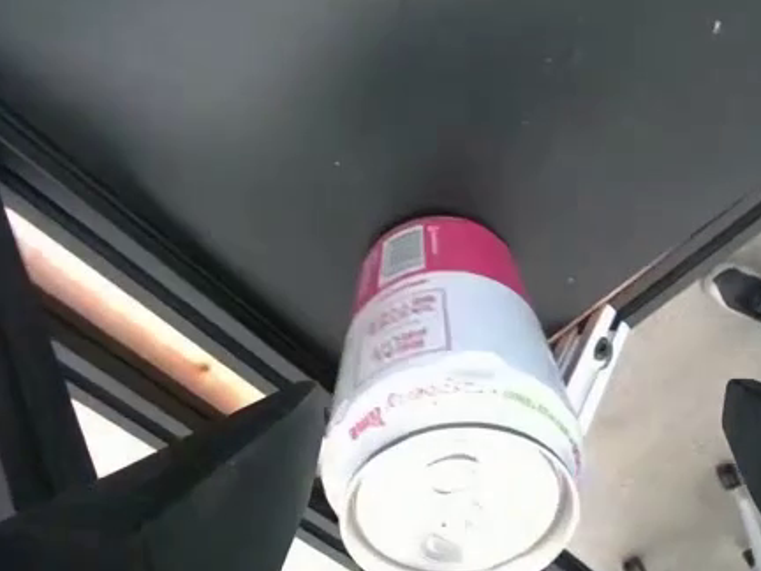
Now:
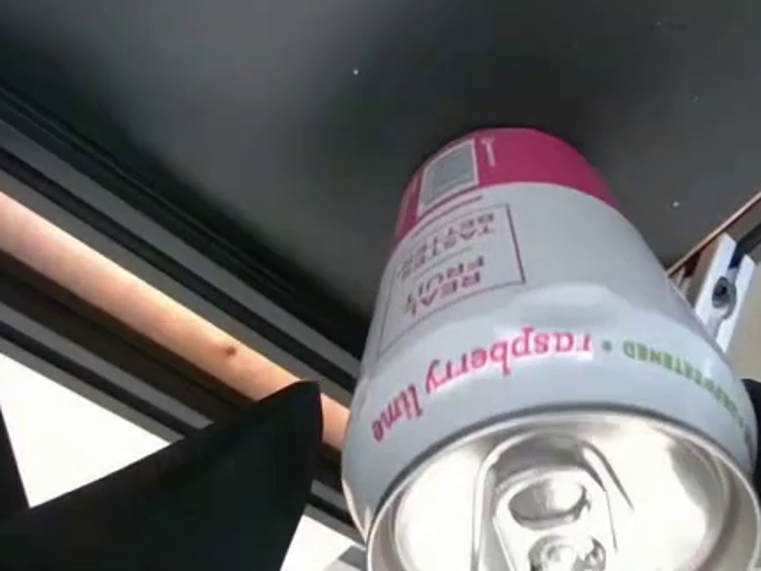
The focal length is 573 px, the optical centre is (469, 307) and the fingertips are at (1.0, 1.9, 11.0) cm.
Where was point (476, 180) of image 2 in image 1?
[423, 265]
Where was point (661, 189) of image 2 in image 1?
[558, 266]
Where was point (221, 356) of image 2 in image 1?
[195, 372]
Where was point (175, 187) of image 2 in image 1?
[176, 232]
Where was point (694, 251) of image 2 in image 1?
[585, 315]
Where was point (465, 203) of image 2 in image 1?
[415, 283]
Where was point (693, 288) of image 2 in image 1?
[580, 344]
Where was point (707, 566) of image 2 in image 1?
[550, 533]
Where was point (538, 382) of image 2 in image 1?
[452, 410]
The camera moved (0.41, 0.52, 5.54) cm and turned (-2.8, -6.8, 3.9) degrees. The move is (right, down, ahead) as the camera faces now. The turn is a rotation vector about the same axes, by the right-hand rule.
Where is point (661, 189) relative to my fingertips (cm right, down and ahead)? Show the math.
Same point in image 1: (558, 266)
Lens distortion: small
With the camera's turn undone = (558, 266) rotated by (2.8, 6.8, -3.9) degrees = (626, 228)
Parallax in y = 228 - 189 = 39 px
Pixels from centre = 228 - 307 = -79 px
Depth = (focal length * move down - pixels from centre * move ahead) / parallax = (573 * 0.52 - (-79) * 5.54) / 39 = (297.96 - (-437.66)) / 39 = 735.62 / 39 = 18.9 cm
Right of the camera = (x - centre x) * depth / focal length = (661 - 469) * 18.9 / 573 = 6.3 cm
Down from the camera = (y - centre y) * depth / focal length = (189 - 307) * 18.9 / 573 = -3.9 cm
Offset = (right, down, depth) - fingertips = (6.3, -3.9, 18.9) - (1.0, 1.9, 11.0) = (5.3, -5.8, 7.9) cm
If I closed now, would that point be between the fingertips? no
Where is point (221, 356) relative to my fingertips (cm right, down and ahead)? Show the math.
Same point in image 1: (195, 372)
Lens distortion: small
With the camera's turn undone = (195, 372) rotated by (2.8, 6.8, -3.9) degrees = (279, 357)
Parallax in x = 279 - 221 = 58 px
Pixels from centre = 279 - 469 = -190 px
Depth = (focal length * move right - pixels from centre * move ahead) / parallax = (573 * 0.41 - (-190) * 5.54) / 58 = (234.93 - (-1052.6)) / 58 = 1287.53 / 58 = 22.2 cm
Right of the camera = (x - centre x) * depth / focal length = (221 - 469) * 22.2 / 573 = -9.6 cm
Down from the camera = (y - centre y) * depth / focal length = (356 - 307) * 22.2 / 573 = 1.9 cm
Offset = (right, down, depth) - fingertips = (-9.6, 1.9, 22.2) - (1.0, 1.9, 11.0) = (-10.6, 0.0, 11.2) cm
If I closed now, would that point be between the fingertips? no
